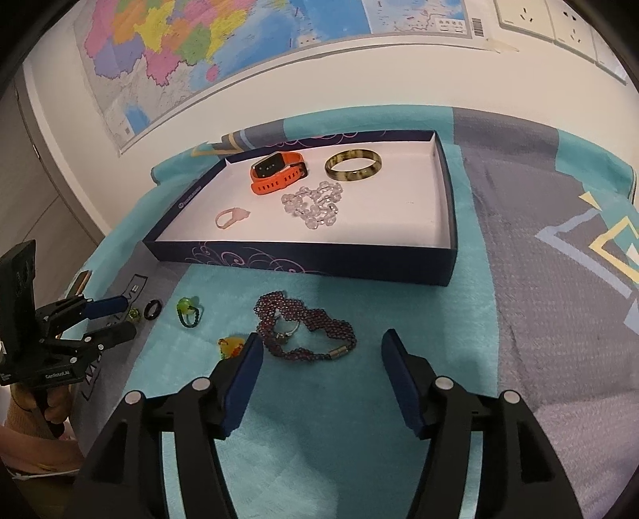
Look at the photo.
depth at the point at <477, 364>	10.1 cm
depth at the point at <291, 213>	21.9 cm
lens-to-point at <192, 202> distance	27.9 cm
